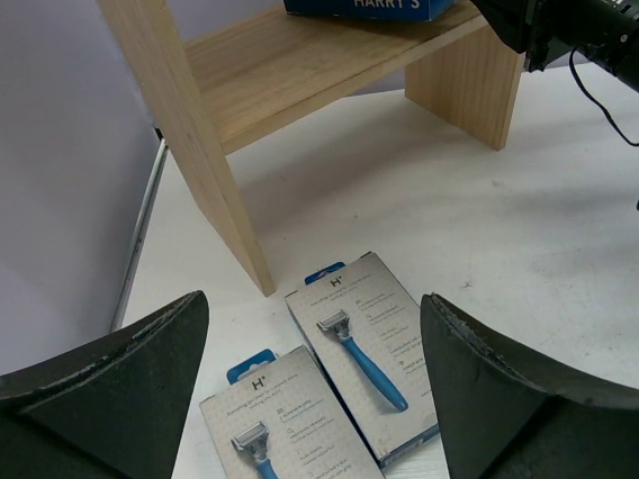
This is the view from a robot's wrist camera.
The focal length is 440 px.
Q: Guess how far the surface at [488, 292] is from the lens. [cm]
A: 47.3 centimeters
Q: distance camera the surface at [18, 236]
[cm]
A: 43.4 centimeters
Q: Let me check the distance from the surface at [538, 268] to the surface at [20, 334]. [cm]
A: 53.3 centimeters
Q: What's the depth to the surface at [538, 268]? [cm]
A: 48.4 centimeters
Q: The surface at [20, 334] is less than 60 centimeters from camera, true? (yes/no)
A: yes
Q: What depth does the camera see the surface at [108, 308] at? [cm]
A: 57.2 centimeters
